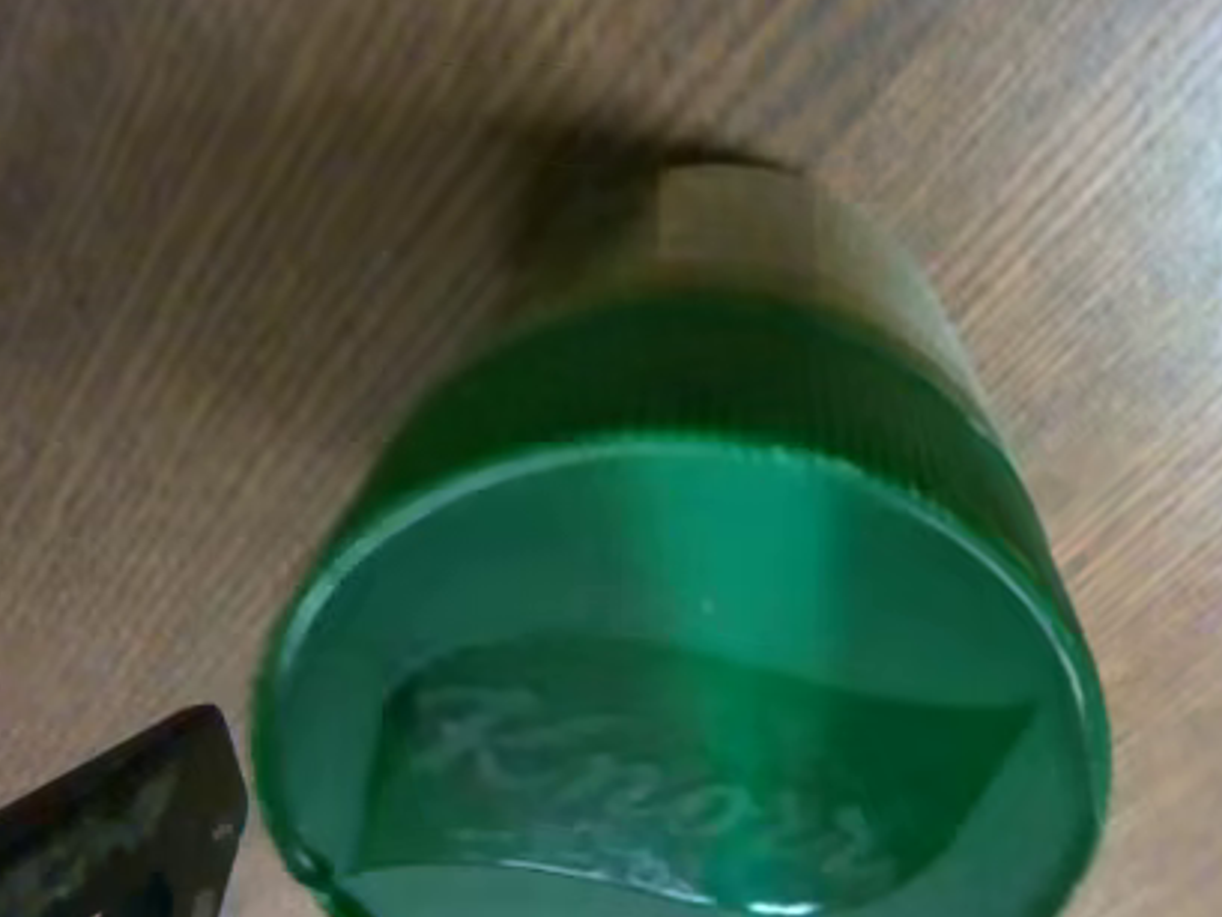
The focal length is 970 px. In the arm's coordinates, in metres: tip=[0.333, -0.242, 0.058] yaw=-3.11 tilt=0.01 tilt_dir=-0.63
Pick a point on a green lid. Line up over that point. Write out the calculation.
Green lid: pixel (682, 703)
Going straight down, the gripper lands at: (754, 758)
Offset right in the picture ≈ -0.004 m
Offset up in the picture ≈ 0.021 m
Picture right, in the arm's axes = (cos(yaw), sin(yaw)) = (cos(-3.11), sin(-3.11)) = (-1.000, -0.032)
Picture up, in the arm's axes = (-sin(yaw), cos(yaw)) = (0.032, -1.000)
Move = offset right * picture right + offset up * picture up = -0.004 * (-1.000, -0.032) + 0.021 * (0.032, -1.000) = (0.005, -0.021) m
Goal = tip + move = (0.333, -0.242) + (0.005, -0.021) = (0.338, -0.263) m
Distance to move = sqrt(0.005^2 + (-0.021)^2) = 0.022 m
Already lined up (within 0.02 m)? 0.022 >= 0.02, so no
